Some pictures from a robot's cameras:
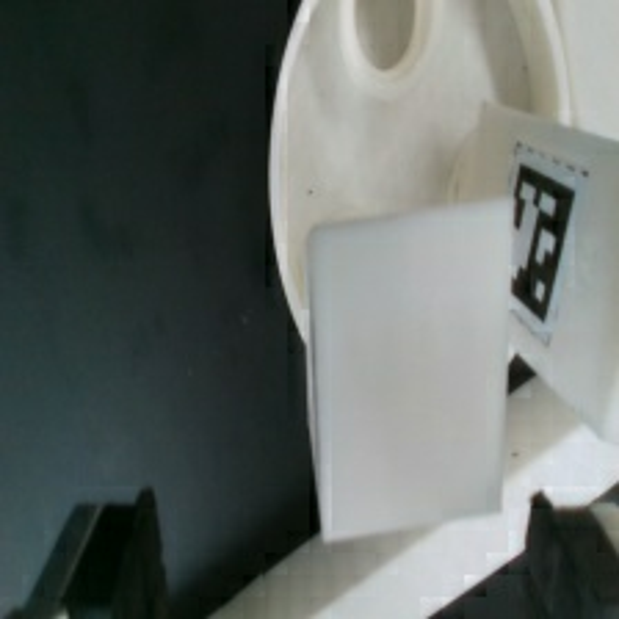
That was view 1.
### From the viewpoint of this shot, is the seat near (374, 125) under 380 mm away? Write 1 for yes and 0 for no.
1

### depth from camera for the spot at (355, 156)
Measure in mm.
169

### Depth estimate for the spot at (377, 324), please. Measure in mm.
78

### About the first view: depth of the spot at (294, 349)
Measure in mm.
191

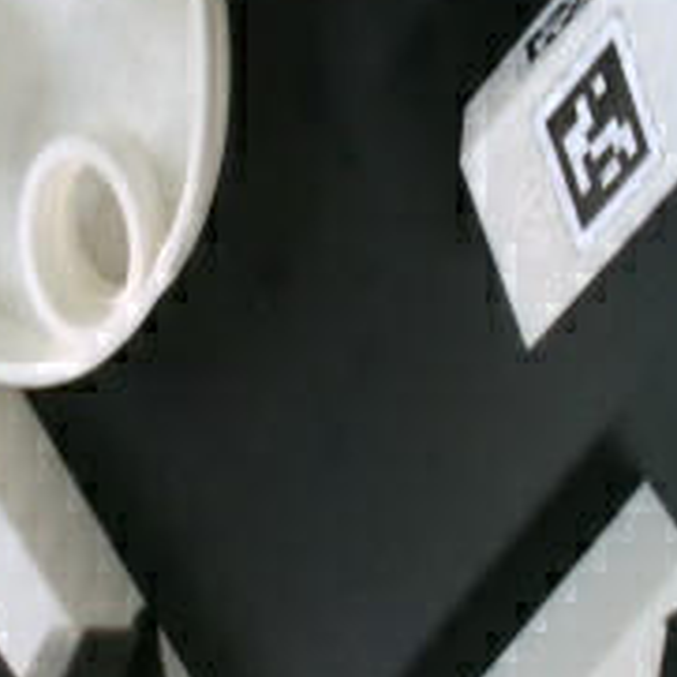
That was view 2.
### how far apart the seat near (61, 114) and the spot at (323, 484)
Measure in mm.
102

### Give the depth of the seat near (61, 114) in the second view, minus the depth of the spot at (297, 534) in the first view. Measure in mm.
-29

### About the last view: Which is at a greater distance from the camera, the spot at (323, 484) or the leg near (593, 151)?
spot at (323, 484)

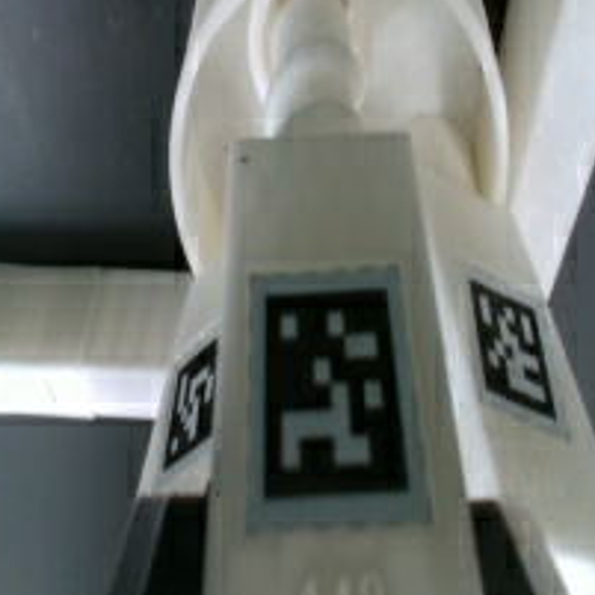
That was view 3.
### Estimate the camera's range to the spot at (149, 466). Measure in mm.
128

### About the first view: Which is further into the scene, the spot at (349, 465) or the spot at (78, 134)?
spot at (78, 134)

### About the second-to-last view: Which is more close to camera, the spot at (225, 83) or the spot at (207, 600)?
spot at (225, 83)

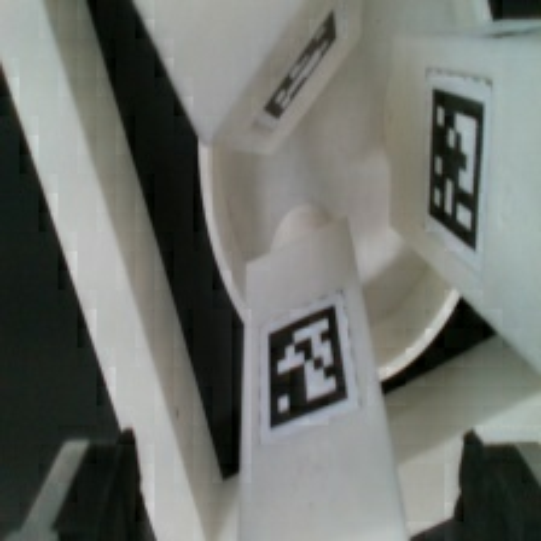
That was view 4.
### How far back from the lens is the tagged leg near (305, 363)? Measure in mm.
105

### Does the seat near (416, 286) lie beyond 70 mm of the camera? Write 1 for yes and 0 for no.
1

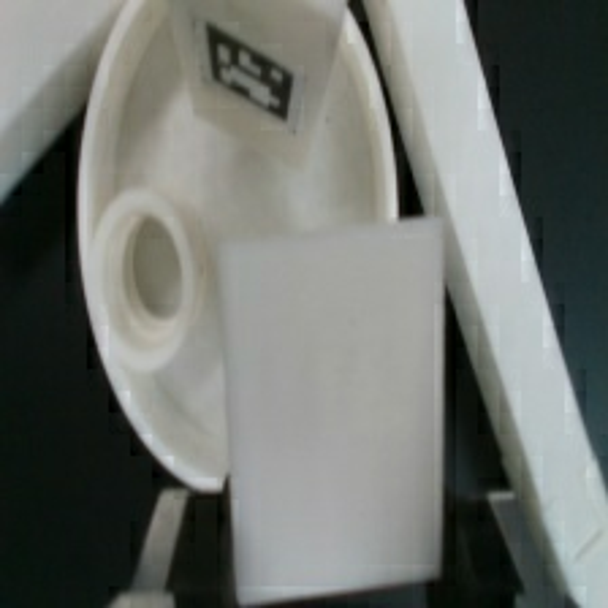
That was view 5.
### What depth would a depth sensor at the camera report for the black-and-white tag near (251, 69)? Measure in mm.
103

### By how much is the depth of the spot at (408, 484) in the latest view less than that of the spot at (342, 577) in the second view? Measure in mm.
103

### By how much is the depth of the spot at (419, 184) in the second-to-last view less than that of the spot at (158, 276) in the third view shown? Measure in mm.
87

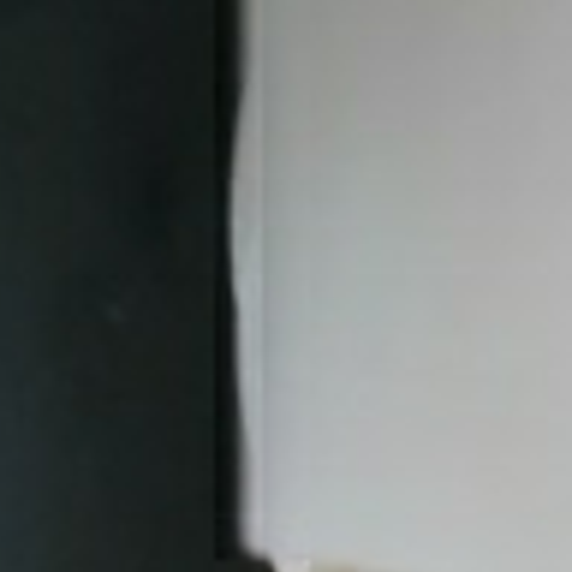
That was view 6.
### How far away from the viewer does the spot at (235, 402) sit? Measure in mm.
190

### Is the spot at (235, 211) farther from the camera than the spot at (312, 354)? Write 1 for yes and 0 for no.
1

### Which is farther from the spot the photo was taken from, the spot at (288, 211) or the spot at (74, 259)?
spot at (74, 259)

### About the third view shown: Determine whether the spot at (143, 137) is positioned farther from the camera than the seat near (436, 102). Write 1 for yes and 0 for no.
1

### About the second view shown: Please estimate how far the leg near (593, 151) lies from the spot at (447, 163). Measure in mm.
47

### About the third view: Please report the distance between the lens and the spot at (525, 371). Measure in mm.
114

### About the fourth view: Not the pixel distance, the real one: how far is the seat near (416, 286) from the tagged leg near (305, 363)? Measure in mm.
72

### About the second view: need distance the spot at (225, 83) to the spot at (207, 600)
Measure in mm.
102

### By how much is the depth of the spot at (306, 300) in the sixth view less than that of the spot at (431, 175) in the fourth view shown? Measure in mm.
32

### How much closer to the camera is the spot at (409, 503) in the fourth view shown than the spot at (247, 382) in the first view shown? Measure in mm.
41

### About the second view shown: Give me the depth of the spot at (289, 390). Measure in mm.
199

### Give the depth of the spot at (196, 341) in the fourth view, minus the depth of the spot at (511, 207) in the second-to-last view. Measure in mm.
39

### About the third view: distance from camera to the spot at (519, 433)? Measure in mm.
106

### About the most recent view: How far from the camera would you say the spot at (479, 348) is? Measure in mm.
78

